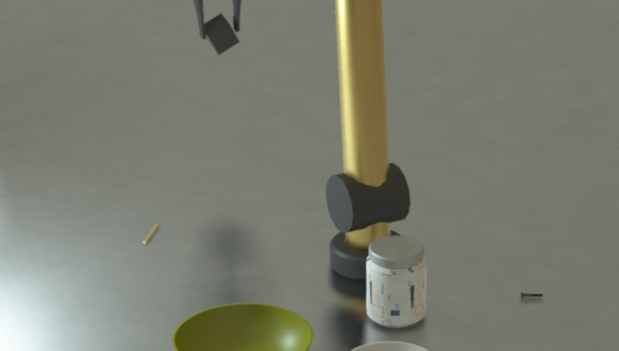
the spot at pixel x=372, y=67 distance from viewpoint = 2.18 m
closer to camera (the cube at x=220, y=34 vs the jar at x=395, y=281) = the jar
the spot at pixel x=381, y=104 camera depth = 2.21 m
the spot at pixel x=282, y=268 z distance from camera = 2.31 m
